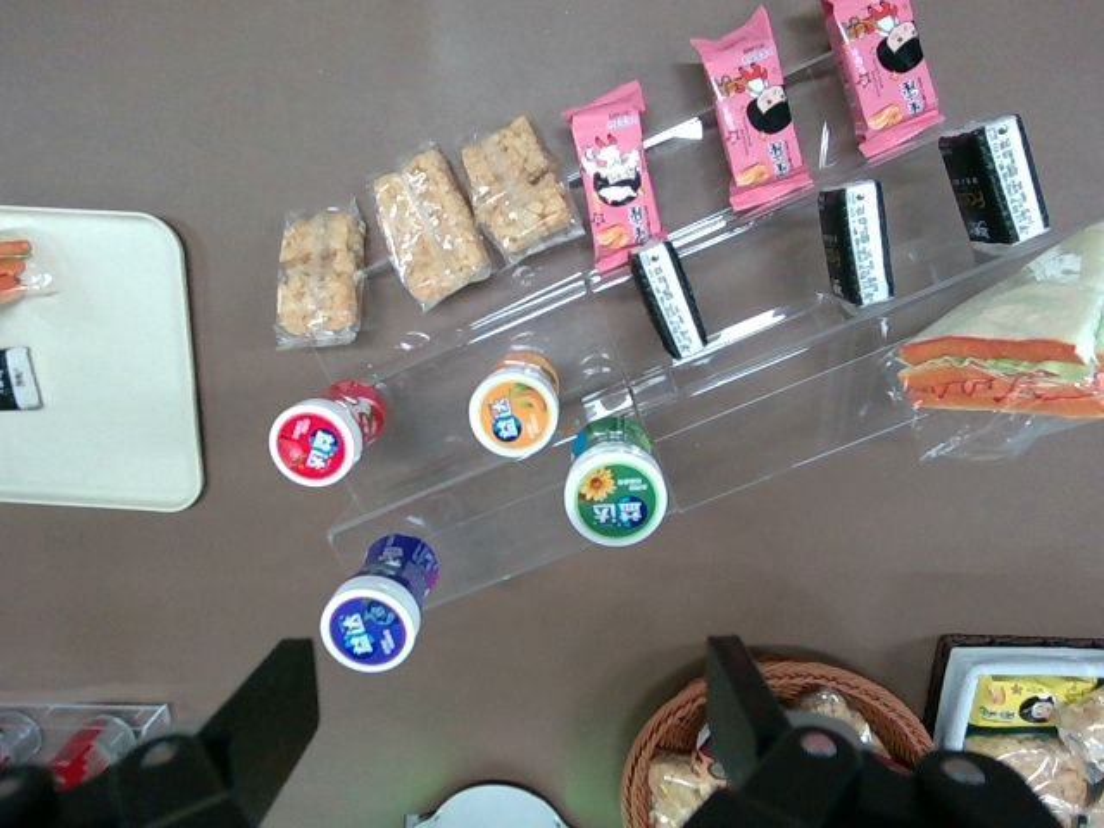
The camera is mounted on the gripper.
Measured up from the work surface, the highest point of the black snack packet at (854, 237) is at 140 millimeters.
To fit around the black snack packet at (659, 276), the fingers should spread 29 millimeters.
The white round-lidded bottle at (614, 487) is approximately 53 millimeters in width.
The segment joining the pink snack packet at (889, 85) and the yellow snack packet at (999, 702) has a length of 532 millimeters.
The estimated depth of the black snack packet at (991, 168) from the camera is 394 millimeters.
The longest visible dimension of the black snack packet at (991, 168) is 74 millimeters.
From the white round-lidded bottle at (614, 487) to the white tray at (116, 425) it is 499 millimeters.
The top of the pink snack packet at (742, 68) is 66 millimeters above the work surface.
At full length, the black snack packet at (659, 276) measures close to 75 millimeters.
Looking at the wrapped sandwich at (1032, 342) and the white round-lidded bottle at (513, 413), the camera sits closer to the wrapped sandwich.
